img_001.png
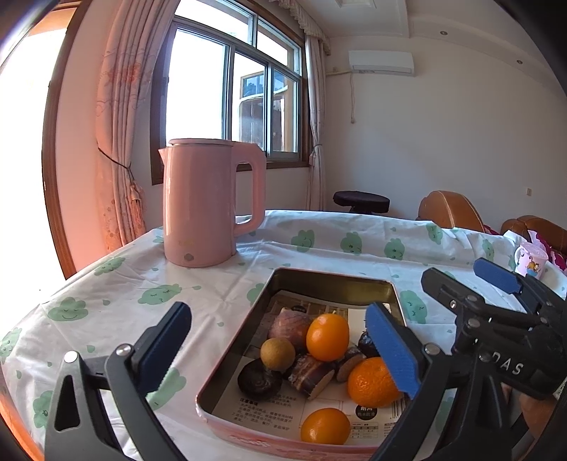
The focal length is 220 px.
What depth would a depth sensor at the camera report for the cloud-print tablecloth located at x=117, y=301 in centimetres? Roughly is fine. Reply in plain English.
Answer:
23 cm or so.
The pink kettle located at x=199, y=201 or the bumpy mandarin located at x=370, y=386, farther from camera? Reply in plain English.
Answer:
The pink kettle is the more distant one.
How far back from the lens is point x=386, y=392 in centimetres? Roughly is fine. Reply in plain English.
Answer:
It's 12 cm away.
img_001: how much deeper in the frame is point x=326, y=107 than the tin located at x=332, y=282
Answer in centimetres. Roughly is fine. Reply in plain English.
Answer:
I'd say 198 cm.
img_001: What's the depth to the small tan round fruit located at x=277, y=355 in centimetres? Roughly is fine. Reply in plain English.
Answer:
Estimated at 14 cm.
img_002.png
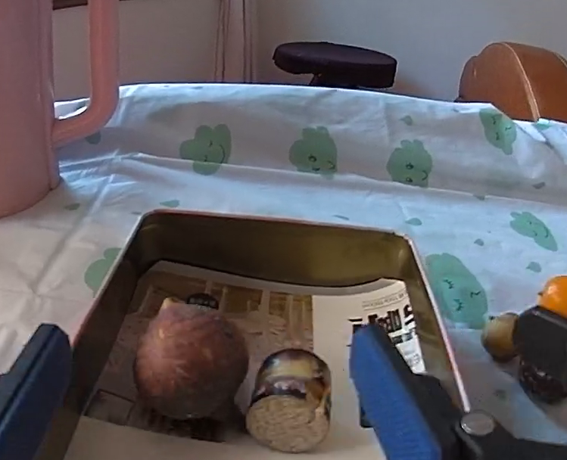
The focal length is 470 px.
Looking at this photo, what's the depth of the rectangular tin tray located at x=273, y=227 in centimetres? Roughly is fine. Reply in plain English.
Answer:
Depth: 25 cm.
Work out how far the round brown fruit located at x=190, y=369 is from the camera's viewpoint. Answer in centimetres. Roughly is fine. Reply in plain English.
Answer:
About 16 cm.
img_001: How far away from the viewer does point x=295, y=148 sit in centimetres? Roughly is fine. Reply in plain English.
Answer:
218 cm.
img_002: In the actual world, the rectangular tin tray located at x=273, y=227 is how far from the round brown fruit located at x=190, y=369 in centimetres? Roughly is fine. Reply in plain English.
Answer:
Best guess: 11 cm.
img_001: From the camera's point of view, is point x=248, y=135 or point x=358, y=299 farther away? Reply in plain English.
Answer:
The more distant is point x=248, y=135.
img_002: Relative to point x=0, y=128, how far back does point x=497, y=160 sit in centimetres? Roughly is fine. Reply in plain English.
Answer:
Point x=497, y=160 sits 15 cm further back.
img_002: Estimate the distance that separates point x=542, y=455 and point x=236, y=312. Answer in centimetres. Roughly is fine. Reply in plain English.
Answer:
That's roughly 19 cm.
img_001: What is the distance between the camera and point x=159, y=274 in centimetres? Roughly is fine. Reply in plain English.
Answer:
About 32 cm from the camera.
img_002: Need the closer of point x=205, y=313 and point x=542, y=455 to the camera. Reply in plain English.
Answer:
Point x=542, y=455 is closest.
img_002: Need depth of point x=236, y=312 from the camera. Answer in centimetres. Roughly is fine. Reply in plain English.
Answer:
It's 25 cm away.
